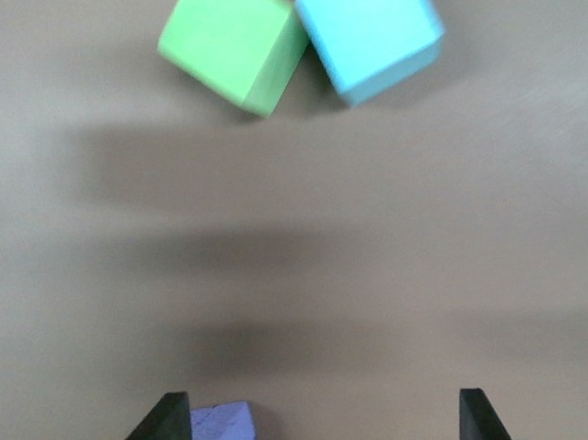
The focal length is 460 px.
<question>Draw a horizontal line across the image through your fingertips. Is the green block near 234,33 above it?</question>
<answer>Yes.</answer>
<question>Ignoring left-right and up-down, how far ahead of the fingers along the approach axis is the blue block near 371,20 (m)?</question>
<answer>Approx. 0.100 metres.</answer>
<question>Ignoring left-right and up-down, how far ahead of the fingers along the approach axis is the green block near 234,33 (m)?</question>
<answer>Approx. 0.105 metres.</answer>
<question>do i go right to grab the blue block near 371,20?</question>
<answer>yes</answer>
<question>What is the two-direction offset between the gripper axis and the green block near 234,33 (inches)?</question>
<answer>The alignment correction needed for the green block near 234,33 in gripper coordinates is 2.2 inches to the left and 6.2 inches up.</answer>
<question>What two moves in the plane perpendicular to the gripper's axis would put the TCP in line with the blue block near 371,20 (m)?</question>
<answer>To line the gripper up with the blue block near 371,20 in its own frame, it should move 0.019 metres to the right and 0.162 metres up.</answer>
